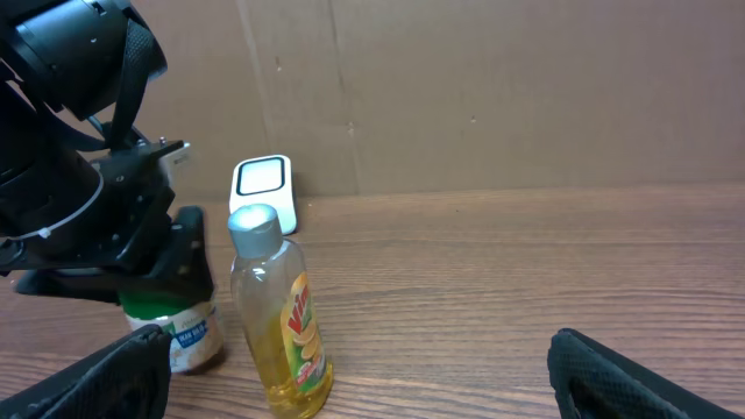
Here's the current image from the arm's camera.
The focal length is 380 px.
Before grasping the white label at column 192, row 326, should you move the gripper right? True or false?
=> False.
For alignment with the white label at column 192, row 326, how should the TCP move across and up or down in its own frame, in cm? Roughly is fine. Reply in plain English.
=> To center the white label at column 192, row 326 on the tool axis, the gripper moves 14 cm left and 14 cm down.
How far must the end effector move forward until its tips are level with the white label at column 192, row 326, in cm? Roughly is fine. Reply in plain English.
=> The along-axis distance from the fingertips to the white label at column 192, row 326 works out to 16 cm.
